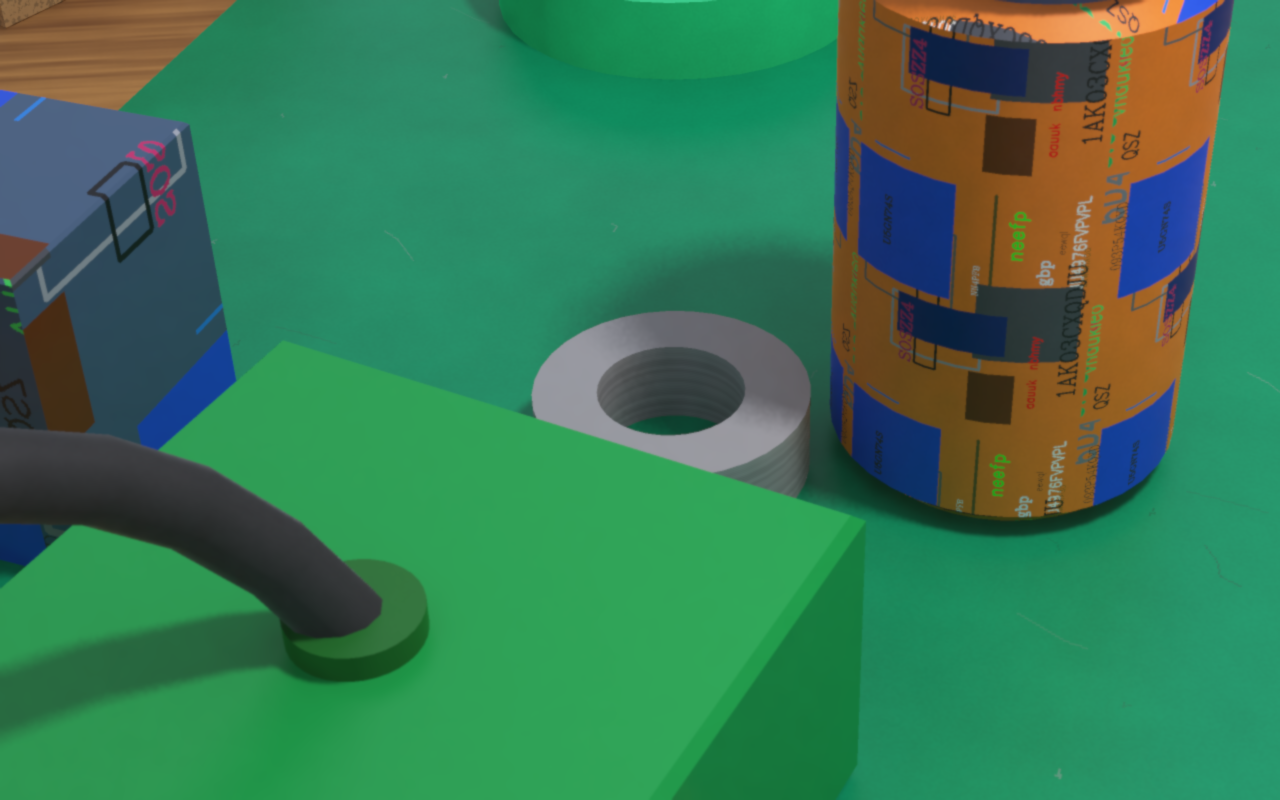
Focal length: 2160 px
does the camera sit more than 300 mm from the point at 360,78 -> Yes.
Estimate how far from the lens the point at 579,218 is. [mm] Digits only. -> 556
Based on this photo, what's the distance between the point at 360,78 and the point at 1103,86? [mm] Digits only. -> 288
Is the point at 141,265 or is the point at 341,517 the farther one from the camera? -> point at 141,265
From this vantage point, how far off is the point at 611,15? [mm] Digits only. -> 606
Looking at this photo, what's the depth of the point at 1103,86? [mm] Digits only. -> 387
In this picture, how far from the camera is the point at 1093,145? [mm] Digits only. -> 394
